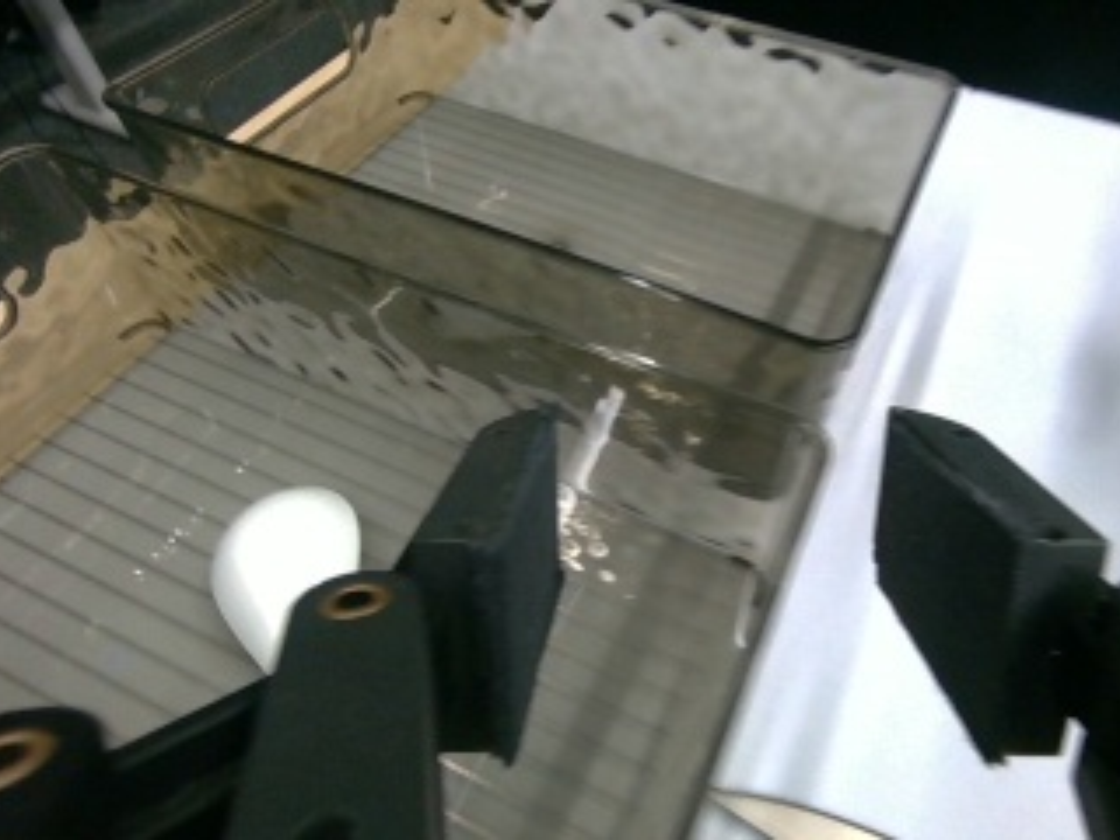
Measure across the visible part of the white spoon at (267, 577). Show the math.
True span: about 4.6 cm
Opposite edges: (229, 622), (338, 495)
Span in the image = sqrt((338 - 229)^2 + (622 - 495)^2) = 167 px
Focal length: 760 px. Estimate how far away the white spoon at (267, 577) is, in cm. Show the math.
Distance from the camera = focal length * true span / span in the image = 760 * 4.6 / 167 = 20.9 cm
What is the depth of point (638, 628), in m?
0.226
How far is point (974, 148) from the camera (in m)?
0.380
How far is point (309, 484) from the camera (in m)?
0.250
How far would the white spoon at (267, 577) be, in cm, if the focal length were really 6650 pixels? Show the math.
Distance from the camera = focal length * true span / span in the image = 6650 * 4.6 / 167 = 183.2 cm
